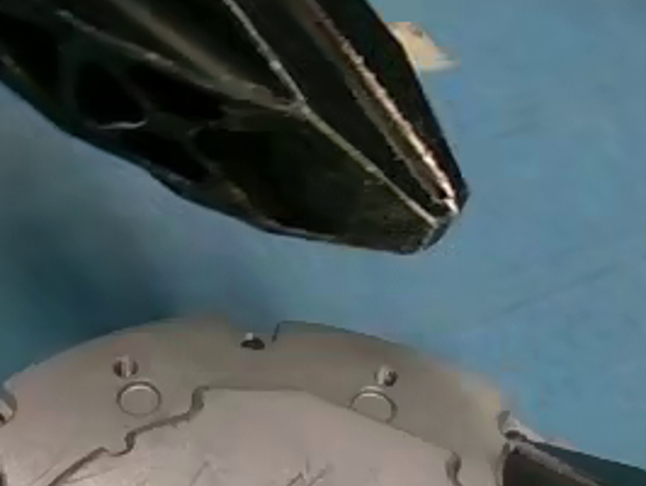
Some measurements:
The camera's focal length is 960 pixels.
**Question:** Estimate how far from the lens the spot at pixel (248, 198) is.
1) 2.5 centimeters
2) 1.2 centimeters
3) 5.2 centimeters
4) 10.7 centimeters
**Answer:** 4) 10.7 centimeters

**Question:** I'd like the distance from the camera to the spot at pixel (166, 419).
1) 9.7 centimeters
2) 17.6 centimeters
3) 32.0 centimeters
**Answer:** 1) 9.7 centimeters

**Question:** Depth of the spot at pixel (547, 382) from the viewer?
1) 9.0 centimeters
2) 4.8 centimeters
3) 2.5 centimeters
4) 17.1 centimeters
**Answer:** 4) 17.1 centimeters

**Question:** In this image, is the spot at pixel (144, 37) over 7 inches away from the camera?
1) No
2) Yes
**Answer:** 1) No

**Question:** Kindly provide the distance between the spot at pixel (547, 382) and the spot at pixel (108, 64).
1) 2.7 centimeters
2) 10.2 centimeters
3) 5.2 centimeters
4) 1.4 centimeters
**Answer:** 2) 10.2 centimeters

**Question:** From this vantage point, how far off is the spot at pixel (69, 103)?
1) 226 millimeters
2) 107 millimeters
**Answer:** 2) 107 millimeters

